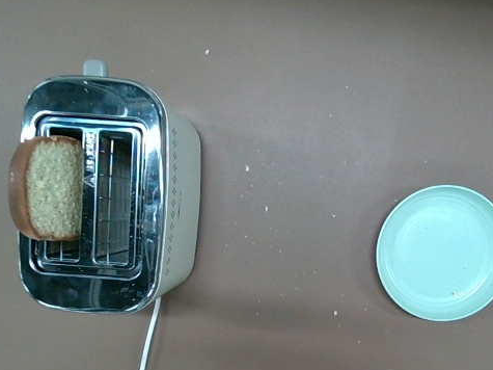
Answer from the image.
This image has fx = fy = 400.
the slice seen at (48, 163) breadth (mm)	74
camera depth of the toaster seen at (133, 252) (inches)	16.6
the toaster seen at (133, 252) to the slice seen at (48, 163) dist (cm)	11.8
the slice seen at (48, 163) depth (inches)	15.4
